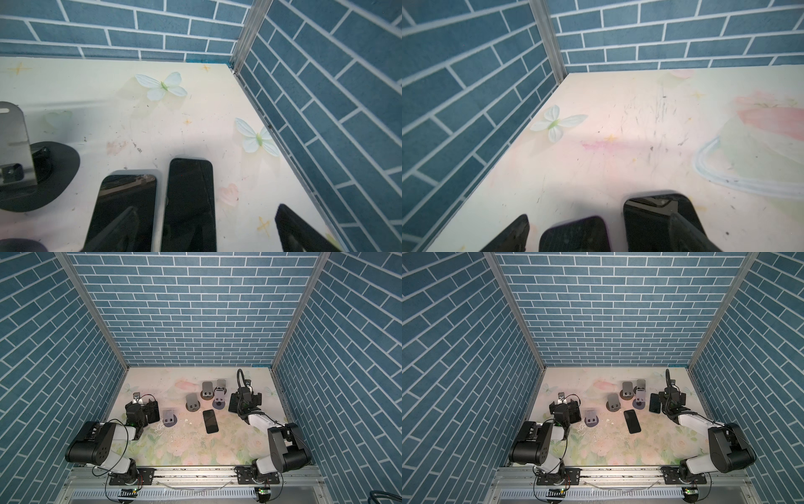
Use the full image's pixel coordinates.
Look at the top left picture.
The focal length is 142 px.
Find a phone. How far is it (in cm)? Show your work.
Location: (190, 202)
Endpoints: (165, 205), (214, 205)
Span in the image = 214 - 165 = 49 px
Actual span ≈ 6.9 cm
Depth = focal length * actual span / span in the image = 142 * 6.9 / 49 = 20.0 cm
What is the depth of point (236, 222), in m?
0.21
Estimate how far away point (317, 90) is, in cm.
29.1
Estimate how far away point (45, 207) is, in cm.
16.8
